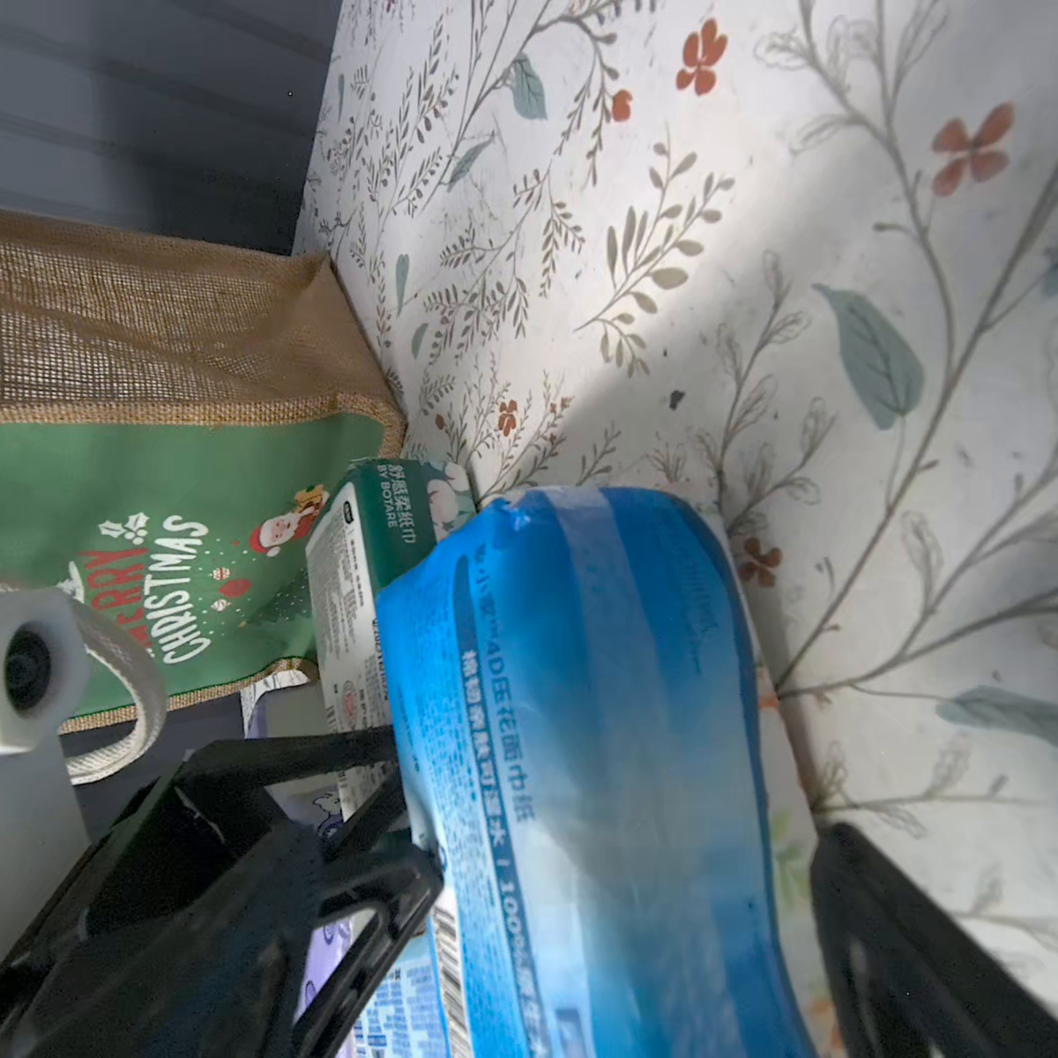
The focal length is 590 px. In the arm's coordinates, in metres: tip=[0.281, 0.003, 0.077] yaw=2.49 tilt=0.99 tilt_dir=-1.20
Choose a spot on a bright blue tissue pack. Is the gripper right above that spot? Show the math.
Bright blue tissue pack: pixel (577, 687)
Spot straight below the gripper: (673, 814)
Offset right in the image ≈ -0.011 m
Offset up in the image ≈ 0.022 m
Image right, in the arm's axes = (cos(yaw), sin(yaw)) = (cos(2.49), sin(2.49)) = (-0.795, 0.606)
Image up, in the arm's axes = (-sin(yaw), cos(yaw)) = (-0.606, -0.795)
Move = offset right · image right + offset up · image up = -0.011 · (-0.795, 0.606) + 0.022 · (-0.606, -0.795) = (-0.005, -0.024) m
Target = tip + move = (0.281, 0.003) + (-0.005, -0.024) = (0.276, -0.021) m
Distance to move = √((-0.005)² + (-0.024)²) = 0.025 m
Lined up (within 0.02 m)? 0.025 ≥ 0.02, so no
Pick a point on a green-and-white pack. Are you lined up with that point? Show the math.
Green-and-white pack: pixel (374, 548)
Spot straight below the gripper: (673, 814)
Offset right in the image ≈ -0.145 m
Offset up in the image ≈ 0.039 m
Image right, in the arm's axes = (cos(yaw), sin(yaw)) = (cos(2.49), sin(2.49)) = (-0.795, 0.606)
Image up, in the arm's axes = (-sin(yaw), cos(yaw)) = (-0.606, -0.795)
Move = offset right · image right + offset up · image up = -0.145 · (-0.795, 0.606) + 0.039 · (-0.606, -0.795) = (0.092, -0.119) m
Target = tip + move = (0.281, 0.003) + (0.092, -0.119) = (0.373, -0.116) m
Distance to move = √(0.092² + (-0.119)²) = 0.150 m
Lined up (within 0.02 m)? 0.150 ≥ 0.02, so no
